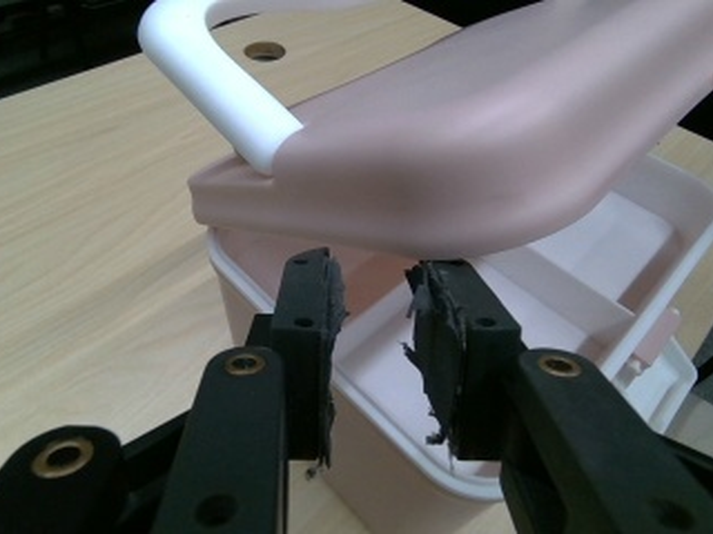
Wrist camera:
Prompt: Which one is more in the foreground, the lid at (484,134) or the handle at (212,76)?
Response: The lid.

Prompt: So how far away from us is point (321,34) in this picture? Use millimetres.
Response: Approximately 601 mm.

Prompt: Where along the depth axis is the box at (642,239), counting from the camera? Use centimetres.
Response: Approximately 26.3 cm.

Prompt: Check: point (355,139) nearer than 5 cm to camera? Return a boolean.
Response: False

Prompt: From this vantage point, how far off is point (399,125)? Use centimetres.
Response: Approximately 9.1 cm.

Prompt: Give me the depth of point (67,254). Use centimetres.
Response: Approximately 34.5 cm.

